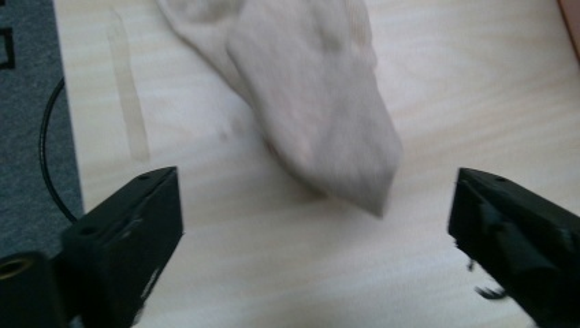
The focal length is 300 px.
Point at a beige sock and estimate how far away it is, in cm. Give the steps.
Position in the image: (286, 49)
Endpoints: (257, 117), (369, 27)
Size in pixels = sqrt((369 - 257)**2 + (117 - 27)**2) = 144 px
Physical size ~ 8.5 cm
Depth = focal length * physical size / size in pixels = 300 * 8.5 / 144 = 17.7 cm
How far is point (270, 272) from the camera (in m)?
0.155
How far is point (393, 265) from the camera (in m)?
0.159
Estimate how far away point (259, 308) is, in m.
0.153
